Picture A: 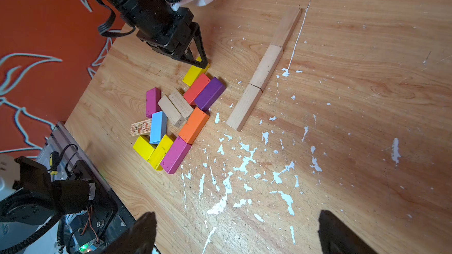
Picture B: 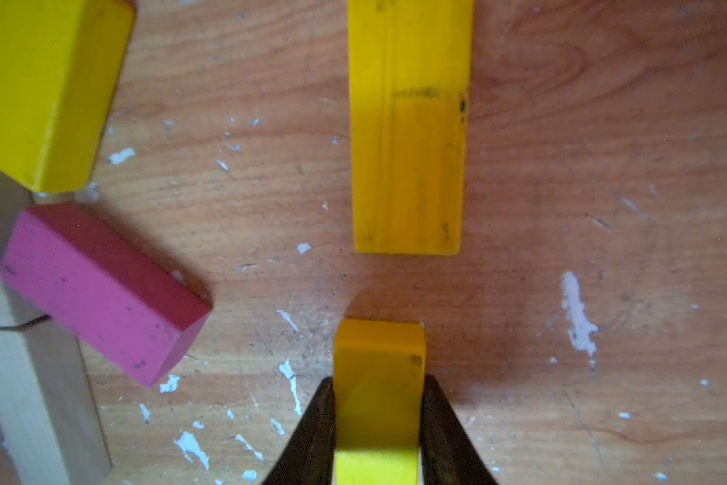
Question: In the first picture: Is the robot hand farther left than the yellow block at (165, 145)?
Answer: No.

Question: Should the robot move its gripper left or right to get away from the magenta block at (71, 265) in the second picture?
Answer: Right.

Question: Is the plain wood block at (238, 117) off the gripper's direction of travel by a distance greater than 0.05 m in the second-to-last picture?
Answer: No.

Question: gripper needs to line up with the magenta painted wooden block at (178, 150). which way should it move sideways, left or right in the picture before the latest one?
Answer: Left.

